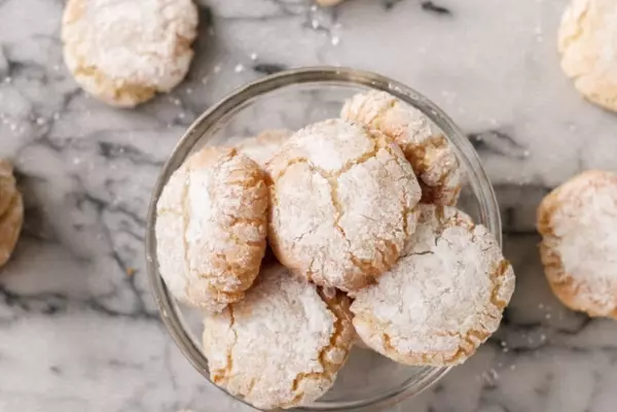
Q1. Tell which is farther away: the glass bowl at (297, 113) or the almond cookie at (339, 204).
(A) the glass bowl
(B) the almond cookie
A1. (A) the glass bowl

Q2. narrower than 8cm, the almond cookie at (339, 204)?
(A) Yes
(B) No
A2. (A) Yes

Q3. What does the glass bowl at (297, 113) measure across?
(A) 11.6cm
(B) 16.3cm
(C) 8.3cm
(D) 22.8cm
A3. (A) 11.6cm

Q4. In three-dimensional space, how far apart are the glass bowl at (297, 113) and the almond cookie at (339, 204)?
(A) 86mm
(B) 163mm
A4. (A) 86mm

